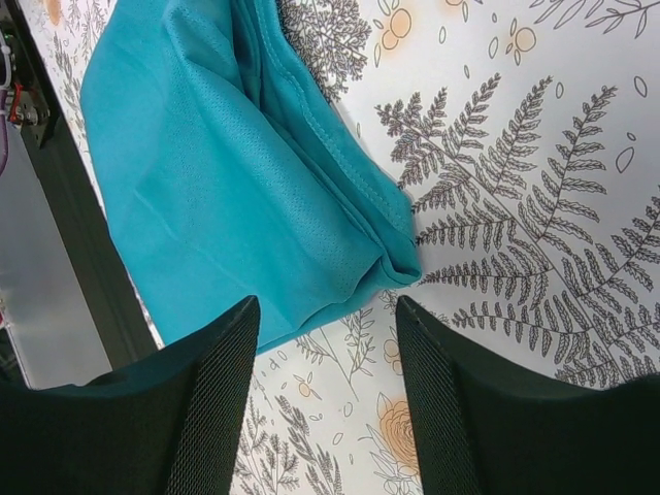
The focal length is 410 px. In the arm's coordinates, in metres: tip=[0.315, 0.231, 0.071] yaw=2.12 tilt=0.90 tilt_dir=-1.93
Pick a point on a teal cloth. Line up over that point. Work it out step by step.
Teal cloth: at (239, 190)
Spot straight below the gripper: (380, 281)
Error right in the image ≈ -0.077 m
Error up in the image ≈ 0.038 m
Image right, in the arm's axes = (cos(yaw), sin(yaw)) = (cos(2.12), sin(2.12)) = (-0.522, 0.853)
Image up, in the arm's axes = (-sin(yaw), cos(yaw)) = (-0.853, -0.522)
Move = error right · image right + error up · image up = -0.077 · (-0.522, 0.853) + 0.038 · (-0.853, -0.522) = (0.008, -0.086) m
New position = tip + move = (0.315, 0.231) + (0.008, -0.086) = (0.323, 0.145) m
Length of the move = √(0.008² + (-0.086)²) = 0.086 m
Lined up to begin with (within 0.02 m)? 0.086 ≥ 0.02, so no
